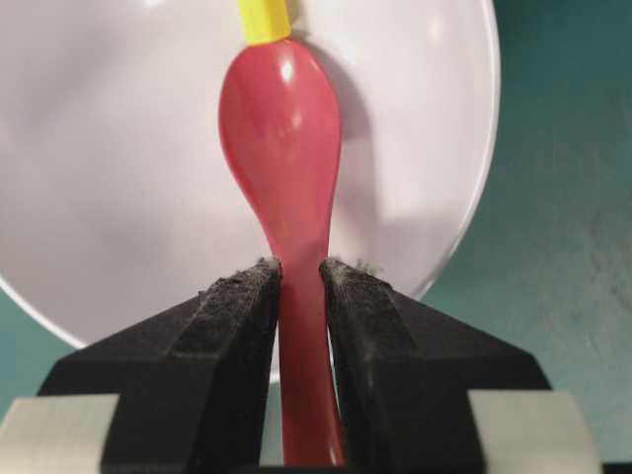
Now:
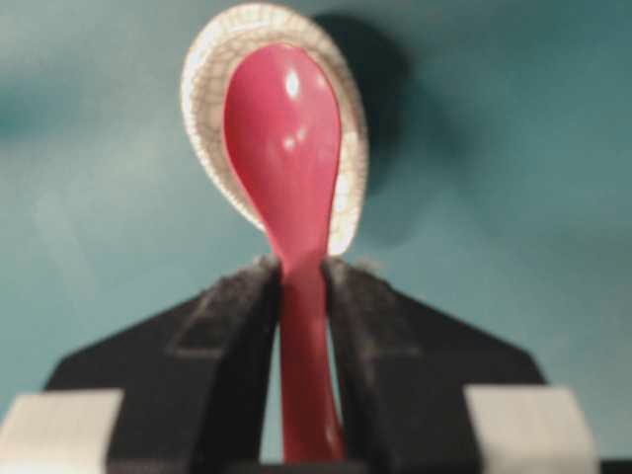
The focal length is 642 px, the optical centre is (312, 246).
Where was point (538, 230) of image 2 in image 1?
out of view
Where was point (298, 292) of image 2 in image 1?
moved
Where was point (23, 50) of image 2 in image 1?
out of view
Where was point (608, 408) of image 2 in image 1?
out of view
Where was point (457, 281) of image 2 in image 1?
out of view
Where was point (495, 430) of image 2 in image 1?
on the gripper
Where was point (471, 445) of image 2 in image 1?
on the gripper
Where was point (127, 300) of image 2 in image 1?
out of view
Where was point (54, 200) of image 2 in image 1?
out of view
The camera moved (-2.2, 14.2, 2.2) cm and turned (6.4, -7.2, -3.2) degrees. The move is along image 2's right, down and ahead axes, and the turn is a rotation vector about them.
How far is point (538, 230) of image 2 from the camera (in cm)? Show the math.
Same point in image 1: out of view, so can't triangulate
Depth by eye ≈ 22.8 cm
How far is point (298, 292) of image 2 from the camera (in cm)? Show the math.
Same point in image 1: it moved, so can't triangulate
Depth by eye ≈ 16.3 cm
